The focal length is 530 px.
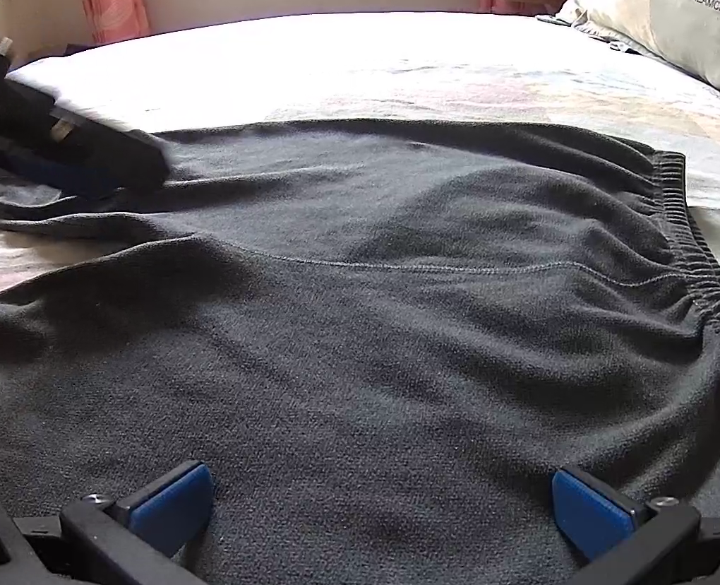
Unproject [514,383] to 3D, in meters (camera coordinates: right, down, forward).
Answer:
(0.052, 0.030, 0.169)

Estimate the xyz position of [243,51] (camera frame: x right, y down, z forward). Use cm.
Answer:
(-18.7, -38.8, 76.7)

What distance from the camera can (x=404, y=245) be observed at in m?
0.239

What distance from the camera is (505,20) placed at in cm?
109.7

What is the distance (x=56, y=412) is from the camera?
16.9 cm

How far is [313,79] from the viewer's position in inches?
21.29

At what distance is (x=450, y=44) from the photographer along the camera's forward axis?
709 millimetres

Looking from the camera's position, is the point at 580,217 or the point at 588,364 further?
the point at 580,217

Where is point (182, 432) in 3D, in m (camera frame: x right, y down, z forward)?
(-0.058, 0.044, 0.161)

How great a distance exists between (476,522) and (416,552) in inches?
0.75

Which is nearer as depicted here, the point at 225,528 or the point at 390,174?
the point at 225,528

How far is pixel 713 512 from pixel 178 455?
0.539 feet

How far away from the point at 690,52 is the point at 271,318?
78.1 cm

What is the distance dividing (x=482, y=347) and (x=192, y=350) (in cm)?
10.7

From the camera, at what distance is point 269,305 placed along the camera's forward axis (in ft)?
0.686

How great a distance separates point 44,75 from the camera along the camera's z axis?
101.8 centimetres

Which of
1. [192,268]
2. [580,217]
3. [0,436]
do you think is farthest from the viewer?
[580,217]

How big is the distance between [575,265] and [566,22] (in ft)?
4.501

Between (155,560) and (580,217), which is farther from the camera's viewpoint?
(580,217)

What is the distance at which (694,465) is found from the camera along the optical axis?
0.437 feet

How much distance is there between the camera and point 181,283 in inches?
8.61

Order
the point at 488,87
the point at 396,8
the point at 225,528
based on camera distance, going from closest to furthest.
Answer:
1. the point at 225,528
2. the point at 488,87
3. the point at 396,8

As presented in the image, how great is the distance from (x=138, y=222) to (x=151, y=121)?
25.6 cm
